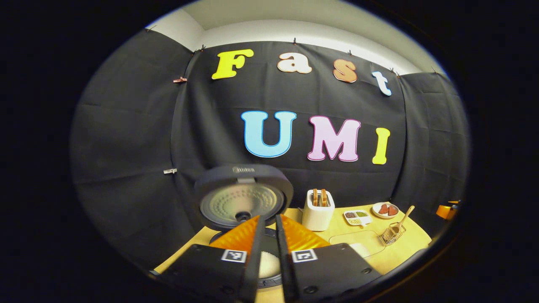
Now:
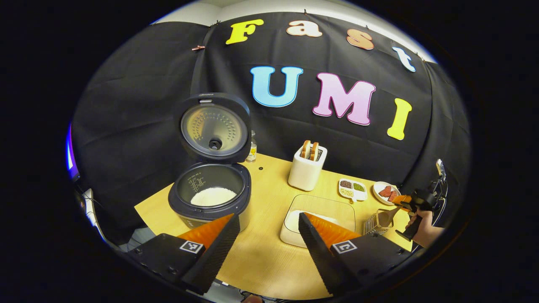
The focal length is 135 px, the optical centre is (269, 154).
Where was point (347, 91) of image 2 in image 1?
[337, 133]
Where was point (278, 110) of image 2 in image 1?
[272, 159]
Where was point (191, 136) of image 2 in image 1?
[212, 211]
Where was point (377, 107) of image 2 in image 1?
[362, 141]
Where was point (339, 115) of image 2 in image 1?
[332, 157]
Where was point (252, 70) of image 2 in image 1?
[243, 116]
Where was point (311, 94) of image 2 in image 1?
[304, 139]
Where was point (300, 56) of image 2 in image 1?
[292, 97]
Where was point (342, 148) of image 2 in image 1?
[336, 184]
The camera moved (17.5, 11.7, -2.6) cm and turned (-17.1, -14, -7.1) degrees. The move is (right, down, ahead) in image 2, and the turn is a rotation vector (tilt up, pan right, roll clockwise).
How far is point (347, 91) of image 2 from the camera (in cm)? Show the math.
Match in image 1: (337, 133)
Lens distortion: too large to triangulate
Estimated depth: about 59.7 cm
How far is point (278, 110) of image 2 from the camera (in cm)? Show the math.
Match in image 1: (272, 159)
Lens distortion: too large to triangulate
Estimated depth: about 77.8 cm
